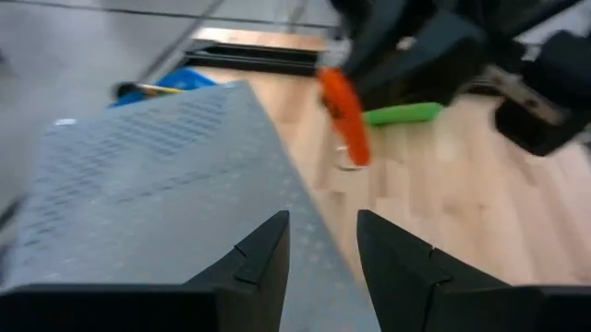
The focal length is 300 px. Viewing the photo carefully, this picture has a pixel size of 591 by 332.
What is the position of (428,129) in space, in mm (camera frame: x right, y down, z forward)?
(216, -65, 493)

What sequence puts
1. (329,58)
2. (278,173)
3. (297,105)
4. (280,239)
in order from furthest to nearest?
(329,58) > (297,105) > (278,173) > (280,239)

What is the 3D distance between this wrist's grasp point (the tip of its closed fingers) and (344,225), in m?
0.271

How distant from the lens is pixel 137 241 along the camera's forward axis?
20.3 centimetres

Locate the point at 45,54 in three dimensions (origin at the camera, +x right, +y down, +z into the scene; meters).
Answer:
(-2.170, -0.982, 2.543)

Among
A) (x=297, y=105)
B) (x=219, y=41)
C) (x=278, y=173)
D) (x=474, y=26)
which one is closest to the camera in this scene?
(x=474, y=26)

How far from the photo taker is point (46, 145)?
0.262 meters

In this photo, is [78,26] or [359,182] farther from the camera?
[78,26]

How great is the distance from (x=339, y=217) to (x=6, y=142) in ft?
7.760

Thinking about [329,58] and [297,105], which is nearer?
[297,105]

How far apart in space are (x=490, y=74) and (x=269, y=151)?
16.7 centimetres

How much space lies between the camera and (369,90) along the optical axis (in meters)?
0.158

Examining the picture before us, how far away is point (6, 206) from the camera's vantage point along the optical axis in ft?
5.008

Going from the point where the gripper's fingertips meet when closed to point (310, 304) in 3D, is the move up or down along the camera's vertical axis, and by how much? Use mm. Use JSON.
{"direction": "down", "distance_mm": 60}

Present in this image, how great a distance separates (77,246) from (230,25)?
306.0cm

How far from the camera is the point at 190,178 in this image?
241 mm

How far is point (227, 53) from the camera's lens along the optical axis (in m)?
0.648

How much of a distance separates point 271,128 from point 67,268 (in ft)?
0.599

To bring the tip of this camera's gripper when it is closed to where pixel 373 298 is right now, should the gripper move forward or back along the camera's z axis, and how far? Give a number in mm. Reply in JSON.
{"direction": "back", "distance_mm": 20}

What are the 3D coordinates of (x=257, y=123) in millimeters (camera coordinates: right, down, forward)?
(-39, -44, 285)

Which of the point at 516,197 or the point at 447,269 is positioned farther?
the point at 516,197

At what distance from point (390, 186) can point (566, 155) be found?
11.52 inches

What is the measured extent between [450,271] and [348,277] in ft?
0.430

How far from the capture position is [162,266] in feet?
0.627

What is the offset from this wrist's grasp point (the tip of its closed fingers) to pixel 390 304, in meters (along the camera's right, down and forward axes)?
(0.014, 0.017, -0.031)

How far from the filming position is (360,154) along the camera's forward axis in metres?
0.145

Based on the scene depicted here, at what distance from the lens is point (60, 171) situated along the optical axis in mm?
243
